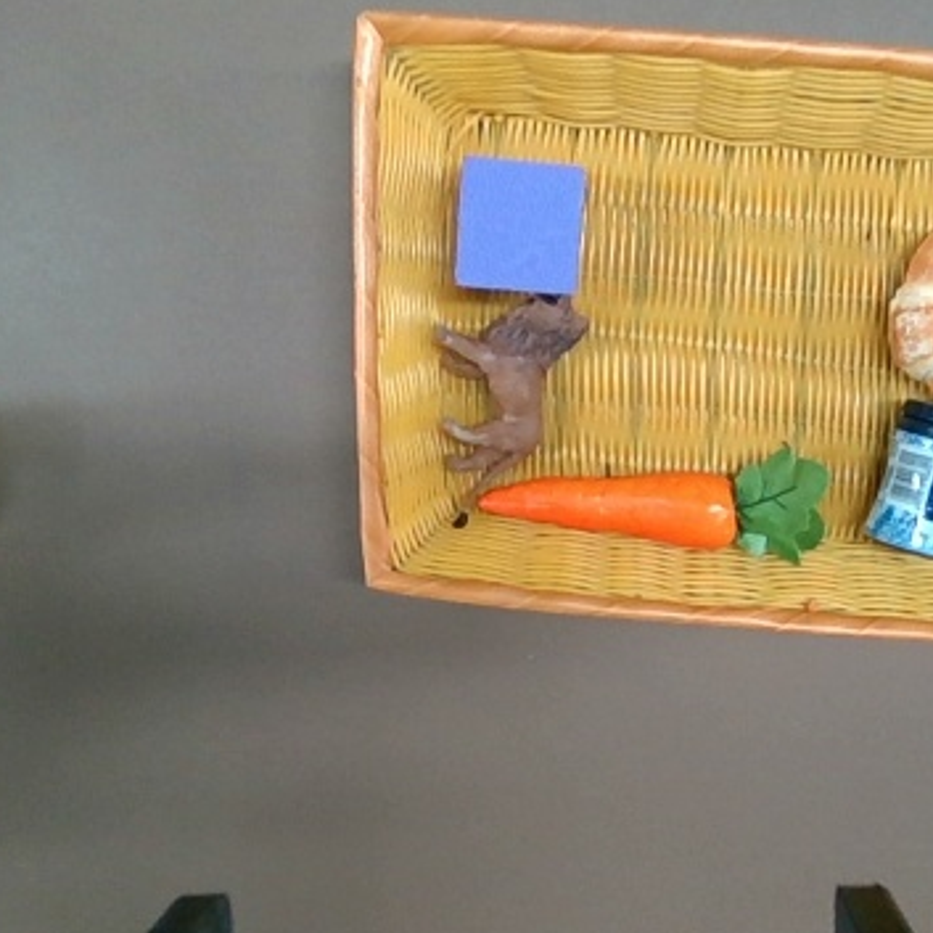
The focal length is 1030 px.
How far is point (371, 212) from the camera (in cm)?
49.3
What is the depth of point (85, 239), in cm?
56.3
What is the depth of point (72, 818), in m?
0.630
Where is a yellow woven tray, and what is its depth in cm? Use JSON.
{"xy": [767, 173], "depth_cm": 54.7}
